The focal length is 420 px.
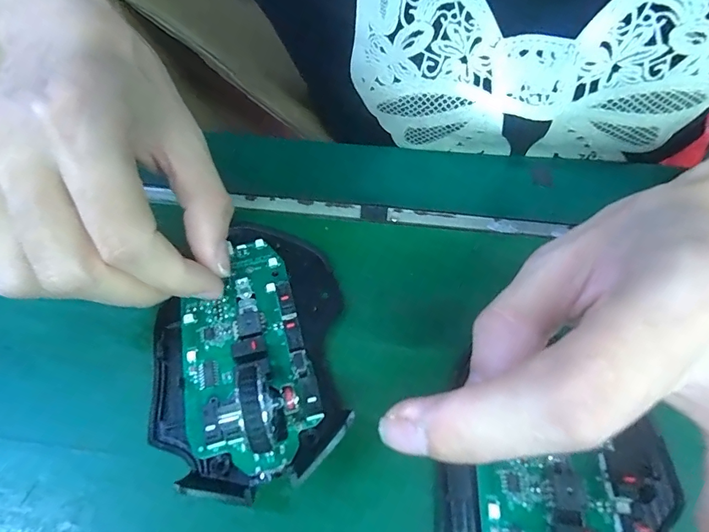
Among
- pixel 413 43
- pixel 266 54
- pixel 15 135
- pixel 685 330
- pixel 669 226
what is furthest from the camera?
pixel 266 54

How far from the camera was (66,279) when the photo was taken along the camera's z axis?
0.128 meters

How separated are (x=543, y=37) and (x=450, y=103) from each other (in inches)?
1.82

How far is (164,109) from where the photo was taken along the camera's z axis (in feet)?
0.518

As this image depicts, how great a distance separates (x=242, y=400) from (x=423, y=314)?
0.280 feet

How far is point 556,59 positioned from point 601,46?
0.017 metres

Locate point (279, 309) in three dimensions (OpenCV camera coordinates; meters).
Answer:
(-0.031, 0.018, 0.170)

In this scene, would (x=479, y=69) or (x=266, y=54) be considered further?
(x=266, y=54)

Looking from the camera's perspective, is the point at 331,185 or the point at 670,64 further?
the point at 331,185

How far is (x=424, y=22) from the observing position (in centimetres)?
18.7

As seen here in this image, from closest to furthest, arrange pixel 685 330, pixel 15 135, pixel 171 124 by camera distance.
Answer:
pixel 685 330, pixel 15 135, pixel 171 124

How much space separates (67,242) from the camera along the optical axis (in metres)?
0.127

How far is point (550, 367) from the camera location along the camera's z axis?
7.8cm

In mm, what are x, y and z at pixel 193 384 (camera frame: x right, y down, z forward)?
(-58, 43, 152)

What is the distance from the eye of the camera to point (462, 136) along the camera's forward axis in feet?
0.714

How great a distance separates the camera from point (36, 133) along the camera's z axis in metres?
0.121

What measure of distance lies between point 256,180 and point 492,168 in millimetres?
132

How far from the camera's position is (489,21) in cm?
18.7

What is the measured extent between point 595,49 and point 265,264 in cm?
16.5

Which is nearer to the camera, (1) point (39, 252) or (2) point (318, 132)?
(1) point (39, 252)

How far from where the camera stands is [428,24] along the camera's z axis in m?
0.187

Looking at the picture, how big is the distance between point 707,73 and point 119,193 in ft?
0.754

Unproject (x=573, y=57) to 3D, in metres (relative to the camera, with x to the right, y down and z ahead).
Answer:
(0.093, -0.089, 0.177)
